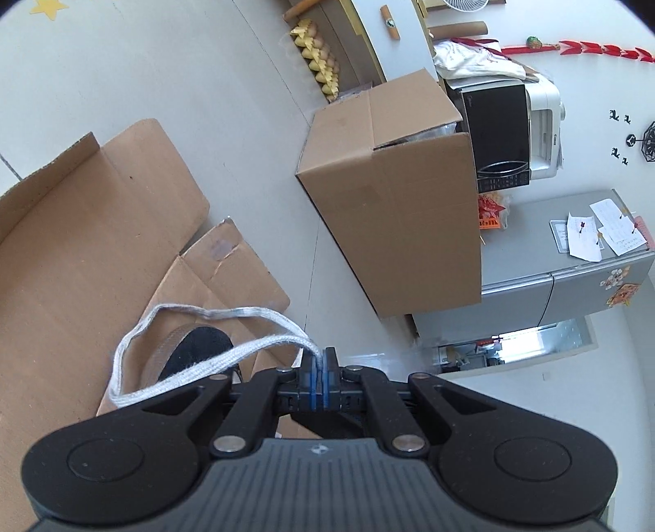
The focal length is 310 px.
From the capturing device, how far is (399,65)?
2.432 feet

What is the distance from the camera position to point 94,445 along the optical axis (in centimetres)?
4.6

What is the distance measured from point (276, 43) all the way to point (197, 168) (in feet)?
1.81

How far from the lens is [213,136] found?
13.63 inches

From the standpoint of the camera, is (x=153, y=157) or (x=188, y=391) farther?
(x=153, y=157)

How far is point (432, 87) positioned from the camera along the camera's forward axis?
20.44 inches

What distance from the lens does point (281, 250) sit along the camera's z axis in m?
0.46

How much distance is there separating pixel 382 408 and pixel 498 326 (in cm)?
173.5

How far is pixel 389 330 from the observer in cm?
108.1

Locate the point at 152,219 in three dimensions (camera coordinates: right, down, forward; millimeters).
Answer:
(-148, -56, 239)

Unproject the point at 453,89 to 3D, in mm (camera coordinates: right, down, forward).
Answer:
(436, -625, 770)

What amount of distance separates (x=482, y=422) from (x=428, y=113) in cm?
55.5

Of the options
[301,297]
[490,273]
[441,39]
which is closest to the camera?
[301,297]

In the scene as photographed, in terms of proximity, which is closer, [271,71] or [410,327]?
[271,71]

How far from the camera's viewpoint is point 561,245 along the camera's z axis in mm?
1158

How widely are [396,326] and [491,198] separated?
2.568 feet

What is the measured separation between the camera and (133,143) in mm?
211

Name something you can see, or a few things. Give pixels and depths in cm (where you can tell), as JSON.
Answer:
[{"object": "flattened cardboard", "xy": [82, 254], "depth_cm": 17.3}, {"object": "black shoe", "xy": [193, 352]}]
